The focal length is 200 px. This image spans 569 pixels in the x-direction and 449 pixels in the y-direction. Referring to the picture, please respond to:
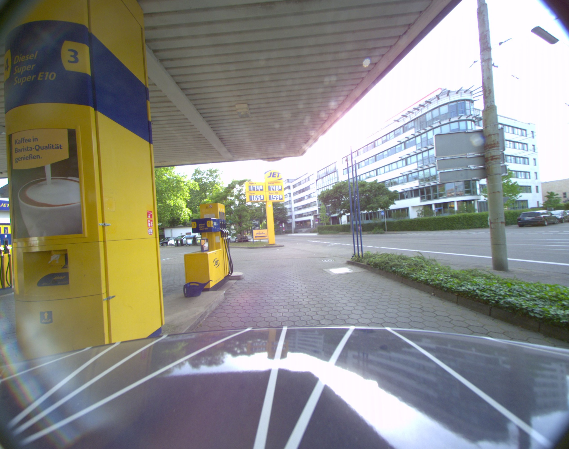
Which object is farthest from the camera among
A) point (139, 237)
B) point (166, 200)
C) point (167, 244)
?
point (166, 200)

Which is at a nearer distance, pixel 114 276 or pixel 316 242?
pixel 114 276

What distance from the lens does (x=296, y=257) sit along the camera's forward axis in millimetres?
12208

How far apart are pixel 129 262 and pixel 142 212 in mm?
652

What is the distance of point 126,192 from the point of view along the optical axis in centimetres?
234

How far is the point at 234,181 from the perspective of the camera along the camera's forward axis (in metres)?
26.2

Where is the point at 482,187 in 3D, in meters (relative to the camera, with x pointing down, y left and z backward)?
(-7.10, -35.98, -36.59)

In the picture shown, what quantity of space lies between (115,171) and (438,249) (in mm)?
15213

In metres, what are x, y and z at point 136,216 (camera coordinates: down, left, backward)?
(-0.13, 1.85, -2.48)

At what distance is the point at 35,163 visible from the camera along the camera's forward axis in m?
1.75

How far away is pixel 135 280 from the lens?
7.87ft

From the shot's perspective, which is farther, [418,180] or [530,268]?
[418,180]

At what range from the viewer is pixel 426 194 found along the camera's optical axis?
34379 millimetres

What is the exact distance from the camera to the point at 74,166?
5.94 ft

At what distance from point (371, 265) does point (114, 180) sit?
695cm

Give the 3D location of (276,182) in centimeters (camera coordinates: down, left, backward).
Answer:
(-465, 92, -2119)

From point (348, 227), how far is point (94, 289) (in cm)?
4241

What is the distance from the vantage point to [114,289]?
211 centimetres

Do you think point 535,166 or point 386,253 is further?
point 535,166

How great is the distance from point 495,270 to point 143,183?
9033 millimetres

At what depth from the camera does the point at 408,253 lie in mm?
11693

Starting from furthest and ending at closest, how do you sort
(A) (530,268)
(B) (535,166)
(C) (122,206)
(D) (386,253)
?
(B) (535,166), (D) (386,253), (A) (530,268), (C) (122,206)

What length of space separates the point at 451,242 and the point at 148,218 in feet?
60.5
